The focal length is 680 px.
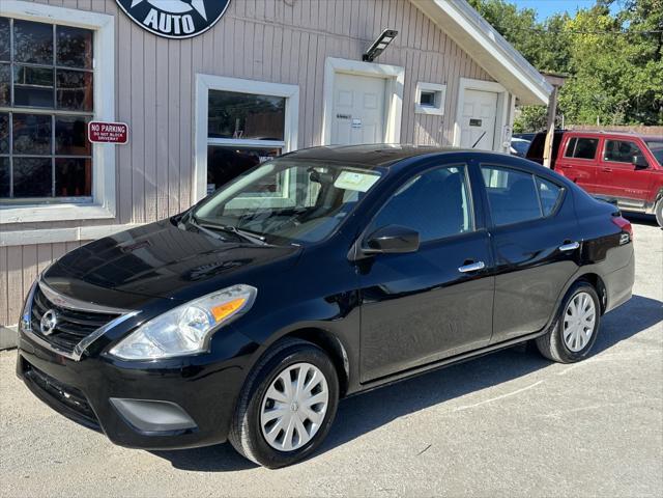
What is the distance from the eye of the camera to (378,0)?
764 centimetres

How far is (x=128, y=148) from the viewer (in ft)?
19.8

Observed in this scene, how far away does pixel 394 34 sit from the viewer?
745 centimetres

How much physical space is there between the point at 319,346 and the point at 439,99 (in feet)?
18.2

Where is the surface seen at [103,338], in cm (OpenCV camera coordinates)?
(-110, 43, 329)

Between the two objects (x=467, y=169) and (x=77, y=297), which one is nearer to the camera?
(x=77, y=297)

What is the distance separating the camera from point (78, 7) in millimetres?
5590

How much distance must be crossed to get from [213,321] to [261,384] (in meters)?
0.42

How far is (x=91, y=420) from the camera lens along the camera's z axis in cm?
335

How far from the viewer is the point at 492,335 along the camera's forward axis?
185 inches

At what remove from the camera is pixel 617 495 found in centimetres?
357

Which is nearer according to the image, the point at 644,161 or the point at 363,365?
the point at 363,365

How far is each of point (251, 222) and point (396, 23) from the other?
177 inches

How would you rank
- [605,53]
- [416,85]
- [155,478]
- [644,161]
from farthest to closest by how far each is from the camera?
[605,53]
[644,161]
[416,85]
[155,478]

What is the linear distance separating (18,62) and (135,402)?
3498 millimetres

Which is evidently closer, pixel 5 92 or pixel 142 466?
pixel 142 466

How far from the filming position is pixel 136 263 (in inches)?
151

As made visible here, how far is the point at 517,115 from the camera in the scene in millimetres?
44531

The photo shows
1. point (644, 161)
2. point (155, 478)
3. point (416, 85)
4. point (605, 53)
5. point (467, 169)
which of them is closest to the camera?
point (155, 478)

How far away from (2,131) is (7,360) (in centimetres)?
182

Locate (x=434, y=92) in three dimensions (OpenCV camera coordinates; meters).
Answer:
(1.30, -1.96, 8.54)

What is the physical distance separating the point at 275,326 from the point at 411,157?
5.43ft

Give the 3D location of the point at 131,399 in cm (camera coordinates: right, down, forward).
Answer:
(-96, 72, 324)
